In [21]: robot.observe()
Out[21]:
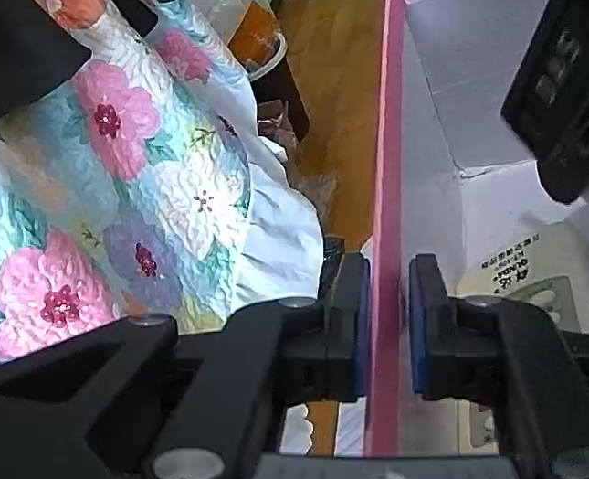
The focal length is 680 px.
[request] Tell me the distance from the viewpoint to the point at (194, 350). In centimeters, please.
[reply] 9.4 centimeters
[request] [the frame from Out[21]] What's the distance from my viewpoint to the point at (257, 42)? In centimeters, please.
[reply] 149.2 centimeters
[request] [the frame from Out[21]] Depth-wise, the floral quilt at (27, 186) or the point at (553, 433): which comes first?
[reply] The point at (553, 433)
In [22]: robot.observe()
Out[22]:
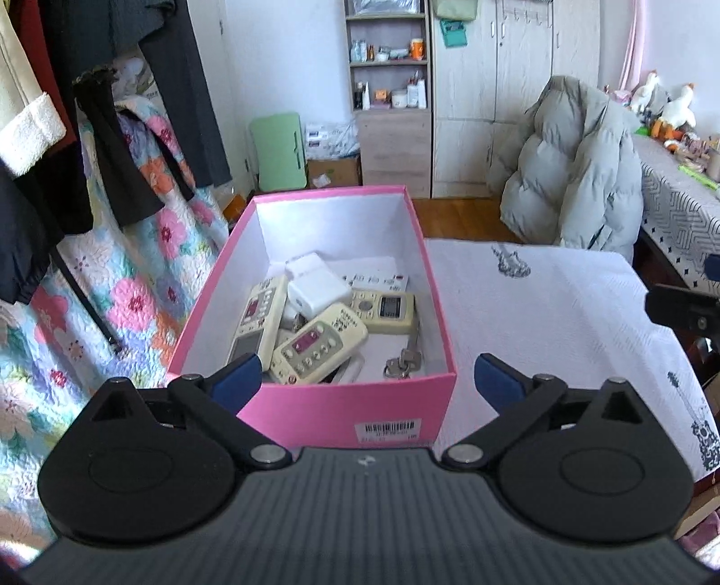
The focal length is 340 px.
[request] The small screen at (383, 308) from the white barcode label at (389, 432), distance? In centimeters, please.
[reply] 16.2 centimeters
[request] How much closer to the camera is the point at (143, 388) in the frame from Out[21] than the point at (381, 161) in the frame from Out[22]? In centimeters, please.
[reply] 195.2 centimeters
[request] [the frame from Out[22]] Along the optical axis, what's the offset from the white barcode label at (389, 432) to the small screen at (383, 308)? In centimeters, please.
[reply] 13.8 centimeters
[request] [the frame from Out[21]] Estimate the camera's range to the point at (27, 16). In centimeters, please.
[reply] 72.5 centimeters
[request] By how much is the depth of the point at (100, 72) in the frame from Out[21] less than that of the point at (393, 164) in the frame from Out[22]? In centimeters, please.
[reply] 113.4 centimeters
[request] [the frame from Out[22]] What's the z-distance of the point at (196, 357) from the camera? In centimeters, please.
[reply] 24.6 centimeters
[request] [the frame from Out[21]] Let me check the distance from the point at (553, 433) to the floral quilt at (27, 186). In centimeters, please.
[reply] 70.4 centimeters
